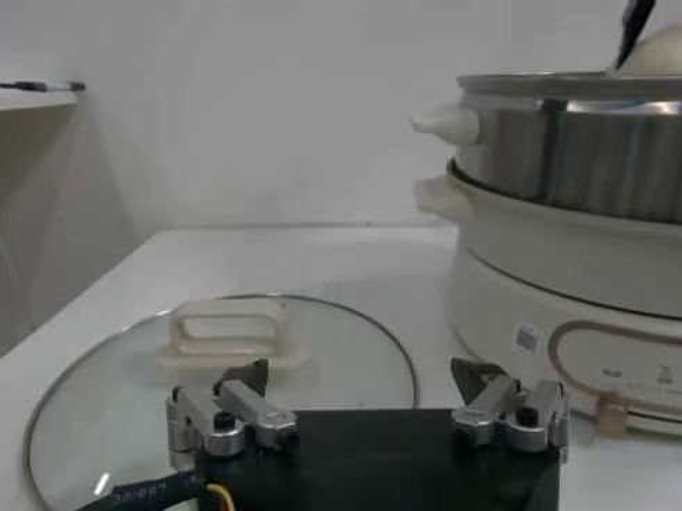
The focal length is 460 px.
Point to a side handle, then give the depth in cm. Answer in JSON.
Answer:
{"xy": [445, 127], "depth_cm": 32.9}

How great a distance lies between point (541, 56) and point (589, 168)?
0.44 m

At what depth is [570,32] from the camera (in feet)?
1.98

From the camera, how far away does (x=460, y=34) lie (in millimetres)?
610

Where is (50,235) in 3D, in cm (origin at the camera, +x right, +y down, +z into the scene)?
(-47.7, -3.3, 74.1)

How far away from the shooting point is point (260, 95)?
0.65 metres

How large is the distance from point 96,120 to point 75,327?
1.198 ft

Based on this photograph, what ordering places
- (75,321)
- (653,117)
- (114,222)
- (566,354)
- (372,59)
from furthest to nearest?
(114,222) > (372,59) > (75,321) > (566,354) > (653,117)

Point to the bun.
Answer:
(667, 50)

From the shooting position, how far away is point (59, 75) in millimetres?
651

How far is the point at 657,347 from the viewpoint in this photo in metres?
0.27

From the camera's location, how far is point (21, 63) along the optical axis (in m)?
0.65

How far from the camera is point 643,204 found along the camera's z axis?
0.792 feet

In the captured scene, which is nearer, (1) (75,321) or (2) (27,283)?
(1) (75,321)

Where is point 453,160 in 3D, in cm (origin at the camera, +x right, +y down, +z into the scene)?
(9.7, -8.2, 39.4)

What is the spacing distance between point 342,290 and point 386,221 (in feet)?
0.76

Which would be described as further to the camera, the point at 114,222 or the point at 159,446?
the point at 114,222

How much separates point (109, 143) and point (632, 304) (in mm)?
696

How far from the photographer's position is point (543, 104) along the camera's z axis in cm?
26.4
